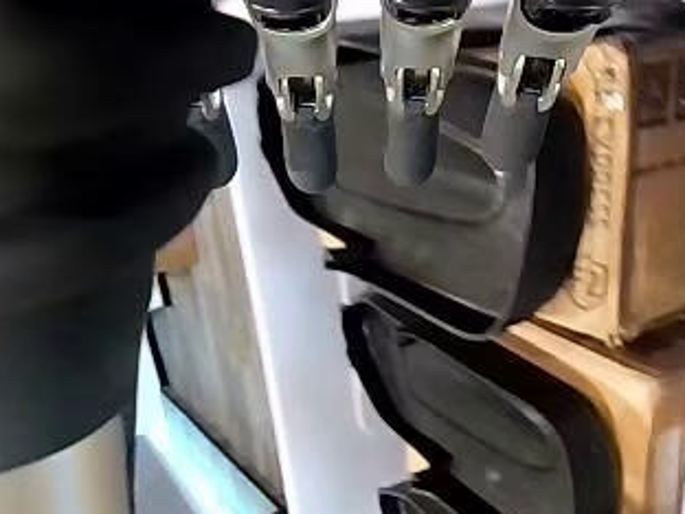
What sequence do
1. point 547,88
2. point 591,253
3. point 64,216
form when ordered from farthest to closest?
point 591,253 > point 547,88 > point 64,216

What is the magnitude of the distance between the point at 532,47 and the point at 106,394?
4.14 inches

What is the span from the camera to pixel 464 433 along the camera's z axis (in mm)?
467

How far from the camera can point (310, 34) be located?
5.57 inches

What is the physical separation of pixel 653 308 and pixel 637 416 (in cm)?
5.9

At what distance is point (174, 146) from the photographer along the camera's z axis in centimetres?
6.3

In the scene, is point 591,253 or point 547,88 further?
point 591,253

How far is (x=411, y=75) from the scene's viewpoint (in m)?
0.15

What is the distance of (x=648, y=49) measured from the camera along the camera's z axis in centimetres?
28.7

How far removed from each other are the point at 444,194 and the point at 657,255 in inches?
4.38

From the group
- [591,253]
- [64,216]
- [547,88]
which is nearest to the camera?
[64,216]

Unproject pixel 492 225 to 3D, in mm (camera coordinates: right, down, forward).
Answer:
(76, -16, 346)

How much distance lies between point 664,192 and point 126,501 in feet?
0.98

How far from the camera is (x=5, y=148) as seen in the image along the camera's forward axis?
1.97 inches

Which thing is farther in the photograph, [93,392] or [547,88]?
[547,88]

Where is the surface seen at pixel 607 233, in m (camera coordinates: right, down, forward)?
(0.126, -0.011, 0.323)

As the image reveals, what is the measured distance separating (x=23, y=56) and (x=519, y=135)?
0.13 metres

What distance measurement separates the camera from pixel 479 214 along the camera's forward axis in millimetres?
351

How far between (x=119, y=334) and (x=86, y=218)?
0.046 feet

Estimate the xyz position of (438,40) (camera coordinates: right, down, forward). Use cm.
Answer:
(2.0, -4.5, 14.5)

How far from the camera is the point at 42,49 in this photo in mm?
48

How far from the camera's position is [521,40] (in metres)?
0.14
